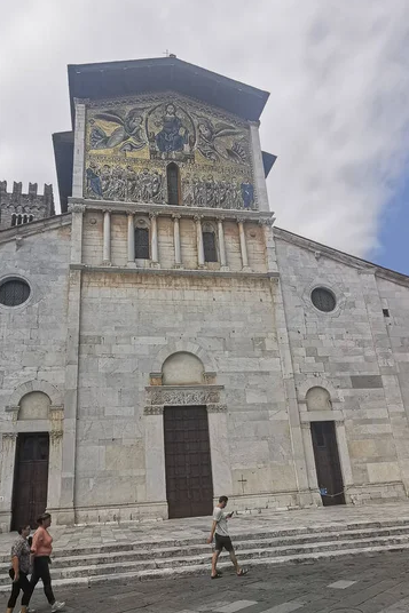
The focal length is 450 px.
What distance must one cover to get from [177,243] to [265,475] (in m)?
9.36

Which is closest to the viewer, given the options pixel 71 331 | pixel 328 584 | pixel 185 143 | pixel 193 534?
pixel 328 584

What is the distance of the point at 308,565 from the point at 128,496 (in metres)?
6.66

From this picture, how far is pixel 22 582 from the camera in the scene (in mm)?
6592

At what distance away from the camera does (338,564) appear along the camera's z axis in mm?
9227

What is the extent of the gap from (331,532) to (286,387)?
20.6 feet

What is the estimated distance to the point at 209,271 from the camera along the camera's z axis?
58.4ft

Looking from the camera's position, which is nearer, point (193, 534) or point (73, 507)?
point (193, 534)

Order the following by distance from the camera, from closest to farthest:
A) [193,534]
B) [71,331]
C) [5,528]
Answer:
[193,534] → [5,528] → [71,331]

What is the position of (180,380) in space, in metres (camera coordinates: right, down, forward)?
(-0.87, 2.68, 16.09)

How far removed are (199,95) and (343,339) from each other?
43.7 feet

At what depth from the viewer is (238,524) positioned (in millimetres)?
12647

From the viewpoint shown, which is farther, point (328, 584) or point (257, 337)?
point (257, 337)

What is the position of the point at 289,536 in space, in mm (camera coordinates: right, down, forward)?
(2058, 5603, 10727)

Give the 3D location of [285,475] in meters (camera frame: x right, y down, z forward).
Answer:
(2.86, 5.94, 15.59)

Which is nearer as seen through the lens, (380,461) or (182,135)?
(380,461)

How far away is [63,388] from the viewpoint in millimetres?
14886

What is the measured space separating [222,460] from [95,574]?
6.97 meters

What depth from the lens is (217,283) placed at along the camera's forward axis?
17886 millimetres

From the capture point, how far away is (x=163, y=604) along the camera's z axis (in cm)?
703

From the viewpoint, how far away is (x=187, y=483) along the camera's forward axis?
14.8 meters

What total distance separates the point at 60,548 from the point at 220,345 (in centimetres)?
890

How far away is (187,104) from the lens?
21.3 m
